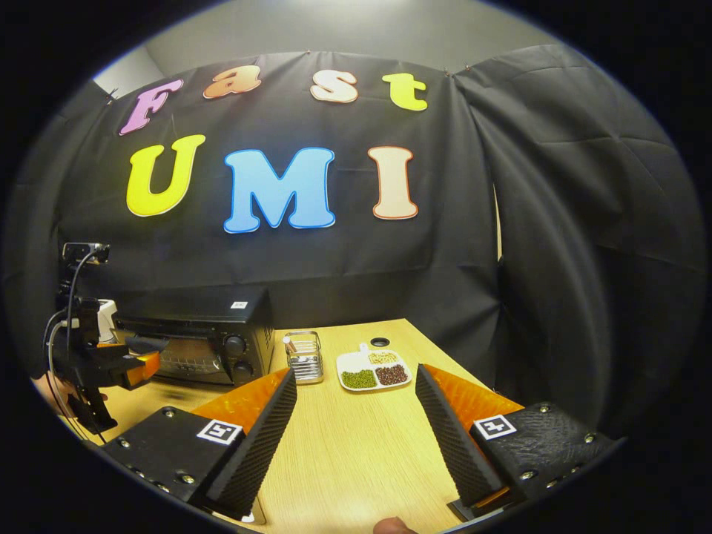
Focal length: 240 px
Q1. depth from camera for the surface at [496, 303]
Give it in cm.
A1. Maybe 76.9cm.

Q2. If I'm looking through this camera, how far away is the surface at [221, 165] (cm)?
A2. It's 56.9cm away.

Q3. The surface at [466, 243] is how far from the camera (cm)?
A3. I'd say 74.5cm.

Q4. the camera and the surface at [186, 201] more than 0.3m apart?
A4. yep

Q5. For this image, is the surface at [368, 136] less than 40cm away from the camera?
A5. nope

